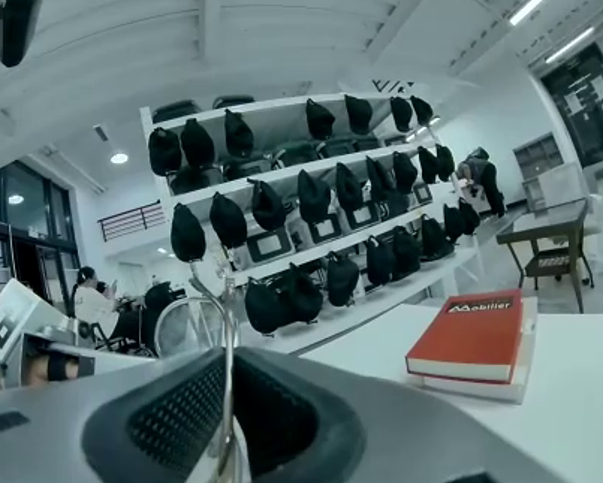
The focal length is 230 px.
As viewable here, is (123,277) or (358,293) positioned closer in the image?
(358,293)

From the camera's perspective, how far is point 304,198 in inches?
41.30

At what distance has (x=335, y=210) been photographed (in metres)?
1.384

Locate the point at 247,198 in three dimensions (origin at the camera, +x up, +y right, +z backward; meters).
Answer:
(0.219, -0.264, -1.096)

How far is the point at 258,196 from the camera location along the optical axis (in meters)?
0.985

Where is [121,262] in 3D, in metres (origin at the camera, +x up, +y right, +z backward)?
(-0.605, -4.543, -4.578)

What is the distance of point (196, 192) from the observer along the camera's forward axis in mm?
907

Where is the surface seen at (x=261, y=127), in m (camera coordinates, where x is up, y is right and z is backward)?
(0.690, -0.218, -1.261)

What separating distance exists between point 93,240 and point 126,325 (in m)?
4.671

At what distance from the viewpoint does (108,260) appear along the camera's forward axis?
4379 mm

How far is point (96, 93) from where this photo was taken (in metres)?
1.079

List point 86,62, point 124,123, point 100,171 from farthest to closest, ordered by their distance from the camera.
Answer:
point 100,171 → point 124,123 → point 86,62

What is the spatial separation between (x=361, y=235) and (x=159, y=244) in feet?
17.974

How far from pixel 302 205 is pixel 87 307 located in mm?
2083

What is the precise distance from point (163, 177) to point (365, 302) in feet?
4.022

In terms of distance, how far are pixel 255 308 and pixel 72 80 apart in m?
2.123

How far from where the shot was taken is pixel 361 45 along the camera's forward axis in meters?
2.142

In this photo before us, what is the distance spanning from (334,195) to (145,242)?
5320 mm

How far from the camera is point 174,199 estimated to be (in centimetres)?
86.4

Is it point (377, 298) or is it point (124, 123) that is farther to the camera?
point (124, 123)

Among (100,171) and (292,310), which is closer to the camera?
(292,310)

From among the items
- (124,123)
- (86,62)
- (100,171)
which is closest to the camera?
(86,62)

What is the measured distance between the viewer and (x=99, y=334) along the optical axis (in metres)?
1.364
